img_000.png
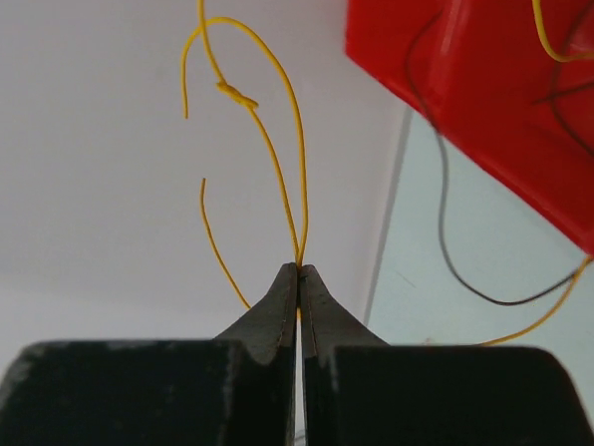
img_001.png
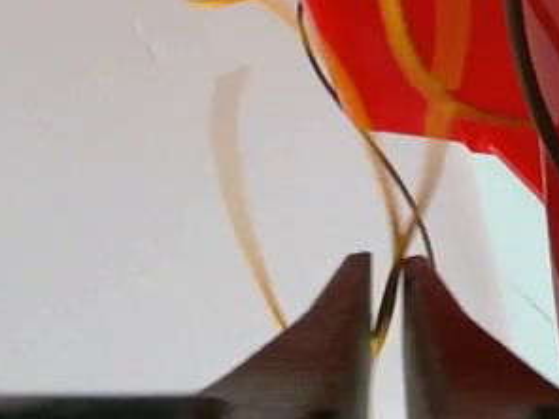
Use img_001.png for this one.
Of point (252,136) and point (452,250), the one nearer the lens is point (252,136).
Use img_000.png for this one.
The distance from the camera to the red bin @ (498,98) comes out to 23.4 cm.
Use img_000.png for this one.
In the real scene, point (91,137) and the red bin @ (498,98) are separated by 30.1 cm, point to point.
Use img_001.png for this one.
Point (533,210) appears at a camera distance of 37.1 cm.
